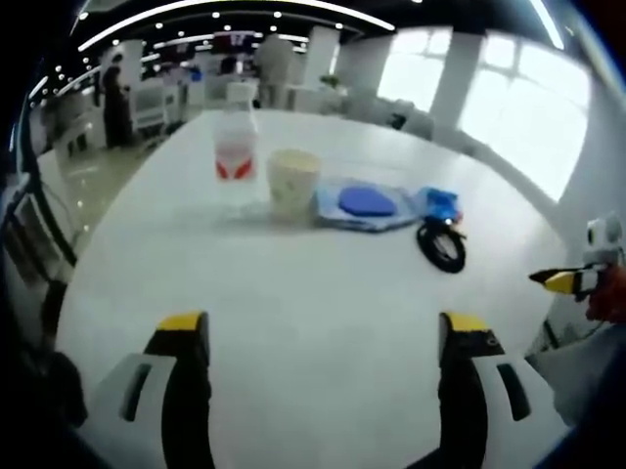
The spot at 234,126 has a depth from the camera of 185 mm.
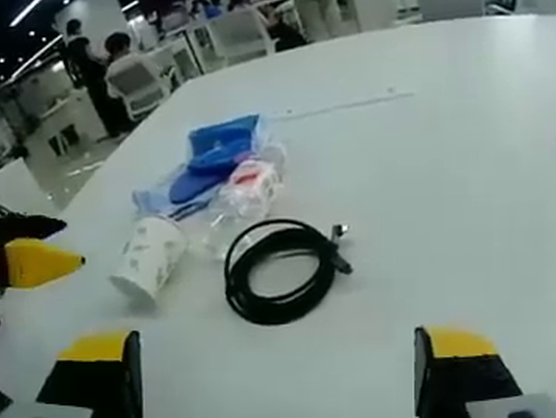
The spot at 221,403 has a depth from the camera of 223 mm.
